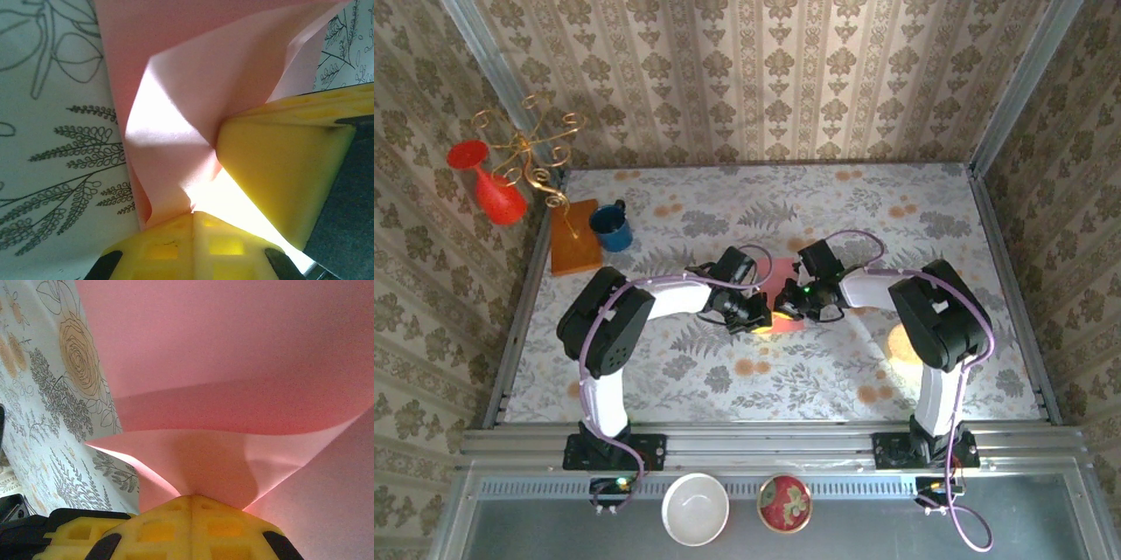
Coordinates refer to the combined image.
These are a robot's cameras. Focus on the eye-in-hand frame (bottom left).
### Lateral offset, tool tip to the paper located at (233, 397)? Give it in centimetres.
1.1cm to the right

